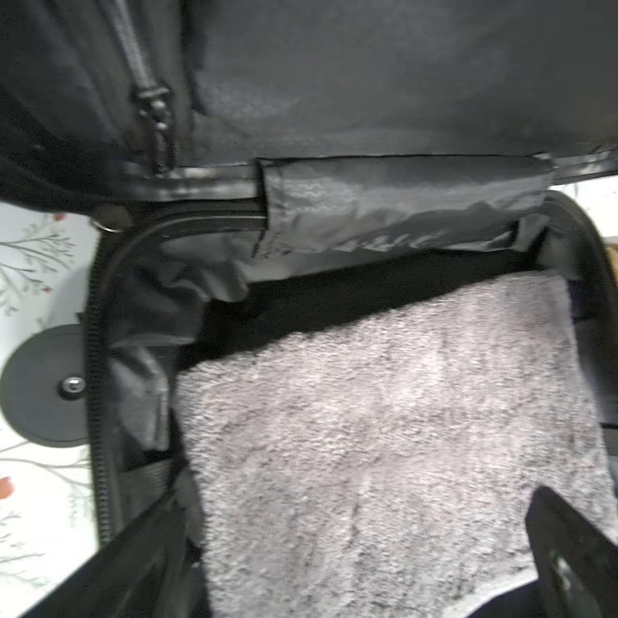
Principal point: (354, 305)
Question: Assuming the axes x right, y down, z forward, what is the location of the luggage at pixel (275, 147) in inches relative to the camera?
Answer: (-1.4, -2.6, 6.0)

